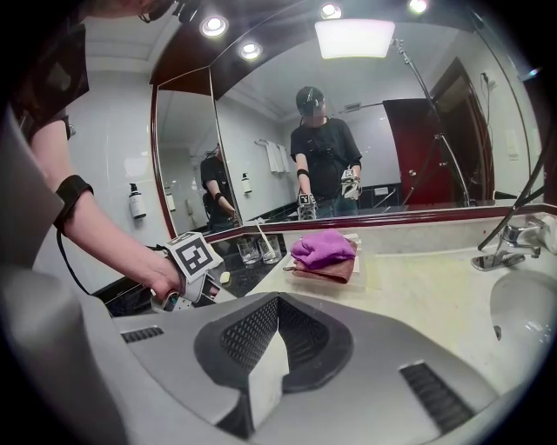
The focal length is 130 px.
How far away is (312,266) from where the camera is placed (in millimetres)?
292

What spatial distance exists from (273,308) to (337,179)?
101.9cm

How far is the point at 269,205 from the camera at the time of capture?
136.1cm

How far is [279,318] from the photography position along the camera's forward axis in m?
0.095

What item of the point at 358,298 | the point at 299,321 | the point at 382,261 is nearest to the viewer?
the point at 299,321

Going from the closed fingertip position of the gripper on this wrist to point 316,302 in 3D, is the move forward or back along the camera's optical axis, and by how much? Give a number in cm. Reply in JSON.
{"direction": "back", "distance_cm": 2.5}

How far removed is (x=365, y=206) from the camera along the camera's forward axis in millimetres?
2173

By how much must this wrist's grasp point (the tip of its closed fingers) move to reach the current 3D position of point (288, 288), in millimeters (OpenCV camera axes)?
(30, 121, 233)

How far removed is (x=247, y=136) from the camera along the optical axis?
1127 millimetres

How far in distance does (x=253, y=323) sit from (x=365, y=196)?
8.696 ft

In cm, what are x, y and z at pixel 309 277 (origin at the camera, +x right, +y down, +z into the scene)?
(6.7, 12.2, 28.6)

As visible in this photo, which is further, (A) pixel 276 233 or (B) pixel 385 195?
(B) pixel 385 195

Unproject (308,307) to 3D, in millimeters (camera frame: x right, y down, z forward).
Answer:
(18, 53, 76)

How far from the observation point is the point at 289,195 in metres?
1.739

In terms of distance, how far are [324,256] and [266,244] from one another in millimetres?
252

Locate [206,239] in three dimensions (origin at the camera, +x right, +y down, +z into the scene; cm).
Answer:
(-37.8, 7.5, 62.1)

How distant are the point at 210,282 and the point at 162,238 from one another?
22.20 inches

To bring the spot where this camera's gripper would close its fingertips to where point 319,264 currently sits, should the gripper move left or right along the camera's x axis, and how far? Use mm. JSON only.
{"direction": "right", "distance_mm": 99}

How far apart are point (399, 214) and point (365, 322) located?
1.321 ft

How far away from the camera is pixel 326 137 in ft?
2.770

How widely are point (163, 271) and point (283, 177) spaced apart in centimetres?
162.9

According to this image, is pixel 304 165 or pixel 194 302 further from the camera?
pixel 304 165

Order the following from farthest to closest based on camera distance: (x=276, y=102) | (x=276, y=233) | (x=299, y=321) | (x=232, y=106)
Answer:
(x=276, y=102)
(x=232, y=106)
(x=276, y=233)
(x=299, y=321)

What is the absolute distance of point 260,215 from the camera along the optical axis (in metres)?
1.235

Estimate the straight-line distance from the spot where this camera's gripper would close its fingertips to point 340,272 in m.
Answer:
0.201

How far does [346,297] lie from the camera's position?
0.255m
